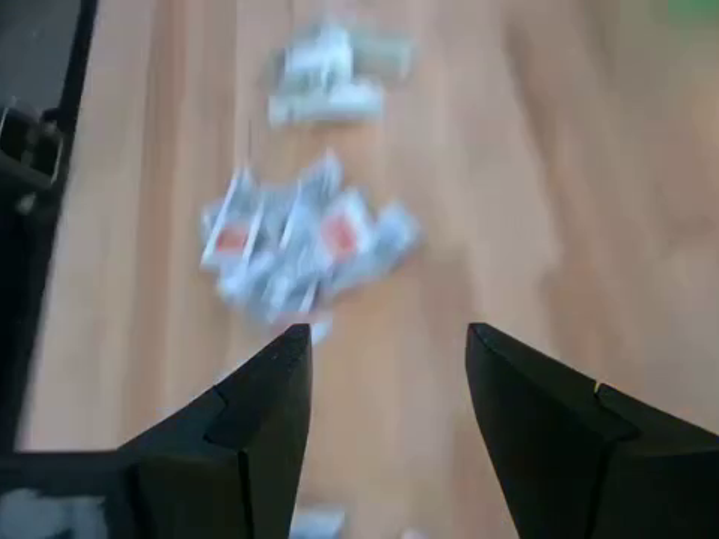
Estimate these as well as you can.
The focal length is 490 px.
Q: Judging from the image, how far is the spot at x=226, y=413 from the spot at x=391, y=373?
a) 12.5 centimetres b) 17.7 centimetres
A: b) 17.7 centimetres
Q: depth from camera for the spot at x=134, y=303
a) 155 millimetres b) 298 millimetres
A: b) 298 millimetres
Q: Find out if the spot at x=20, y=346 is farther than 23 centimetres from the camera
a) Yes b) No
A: a) Yes
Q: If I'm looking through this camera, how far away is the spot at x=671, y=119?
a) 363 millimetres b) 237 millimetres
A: b) 237 millimetres
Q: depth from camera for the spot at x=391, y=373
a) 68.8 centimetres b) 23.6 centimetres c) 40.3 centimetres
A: b) 23.6 centimetres
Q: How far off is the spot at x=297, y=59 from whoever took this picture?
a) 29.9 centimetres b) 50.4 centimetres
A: a) 29.9 centimetres
